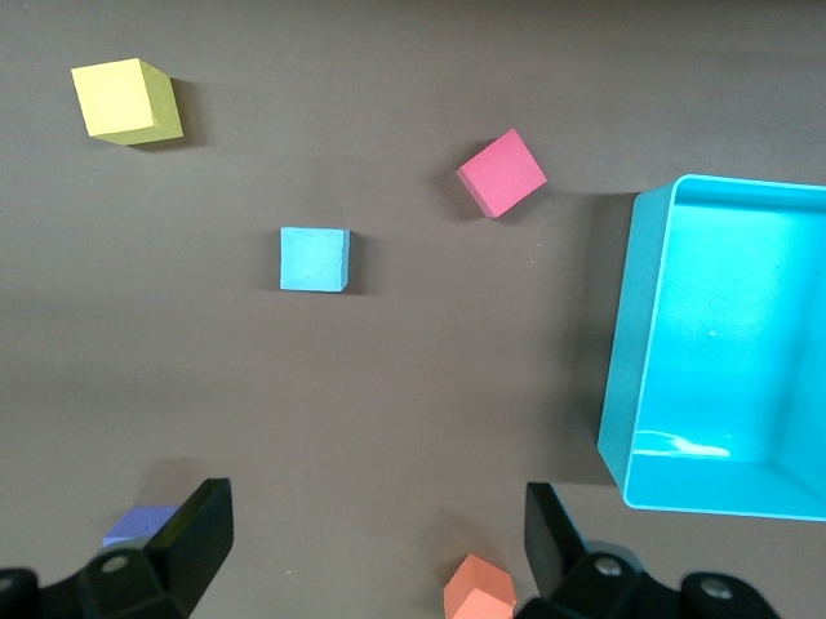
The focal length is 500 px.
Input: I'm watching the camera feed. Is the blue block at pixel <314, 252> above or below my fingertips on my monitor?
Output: In the 2D image, the blue block at pixel <314, 252> is above the fingertips.
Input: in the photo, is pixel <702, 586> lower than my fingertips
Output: Yes.
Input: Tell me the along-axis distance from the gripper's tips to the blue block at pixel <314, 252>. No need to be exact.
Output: The blue block at pixel <314, 252> lies ahead of the gripper tips, along the gripper axis, by 0.33 metres.
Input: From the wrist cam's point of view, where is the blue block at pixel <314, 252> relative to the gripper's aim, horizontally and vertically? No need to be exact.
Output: The end effector points straight at the blue block at pixel <314, 252> after shifting 0.09 metres to the left and 0.08 metres up.
